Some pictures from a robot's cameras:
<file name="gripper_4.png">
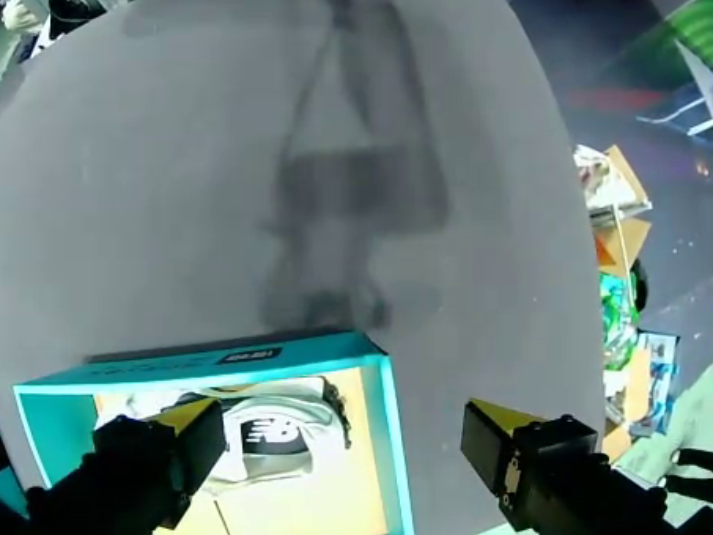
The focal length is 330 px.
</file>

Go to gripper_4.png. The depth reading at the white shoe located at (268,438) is 0.292 meters.
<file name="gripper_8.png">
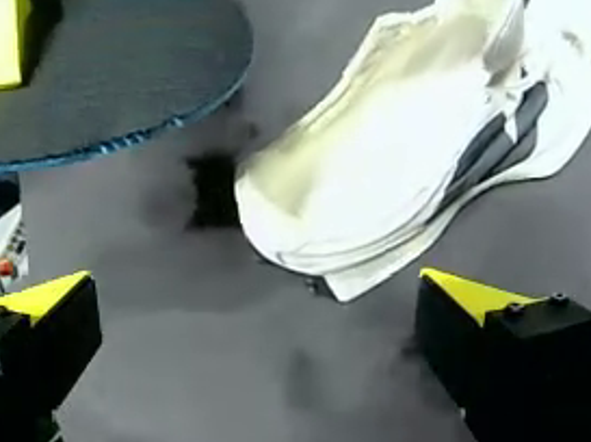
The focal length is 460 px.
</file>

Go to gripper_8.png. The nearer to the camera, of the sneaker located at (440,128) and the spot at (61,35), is the spot at (61,35).
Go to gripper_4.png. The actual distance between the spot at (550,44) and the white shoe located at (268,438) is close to 2.418 meters.
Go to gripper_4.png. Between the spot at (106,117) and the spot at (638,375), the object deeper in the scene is the spot at (638,375).
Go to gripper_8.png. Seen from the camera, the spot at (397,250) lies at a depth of 0.261 meters.
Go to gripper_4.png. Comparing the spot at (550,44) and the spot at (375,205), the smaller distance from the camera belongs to the spot at (375,205).
